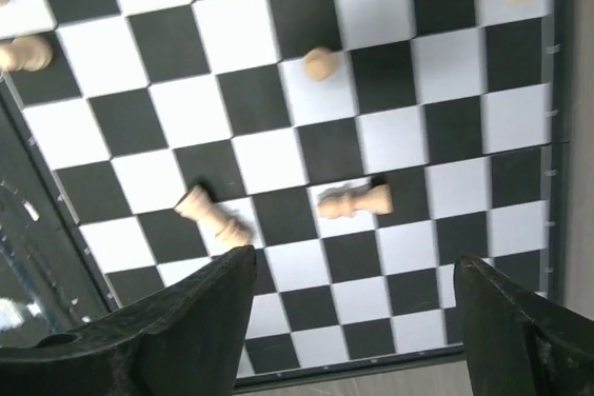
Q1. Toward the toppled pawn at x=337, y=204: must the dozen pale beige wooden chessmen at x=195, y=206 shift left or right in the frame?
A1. right

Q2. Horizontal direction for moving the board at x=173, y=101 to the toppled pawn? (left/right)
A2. right

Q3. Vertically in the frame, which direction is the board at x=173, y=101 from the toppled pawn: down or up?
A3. up

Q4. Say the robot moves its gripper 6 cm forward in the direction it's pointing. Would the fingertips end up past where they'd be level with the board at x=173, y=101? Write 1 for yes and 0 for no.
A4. 0

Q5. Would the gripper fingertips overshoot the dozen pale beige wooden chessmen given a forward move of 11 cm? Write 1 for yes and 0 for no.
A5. 1

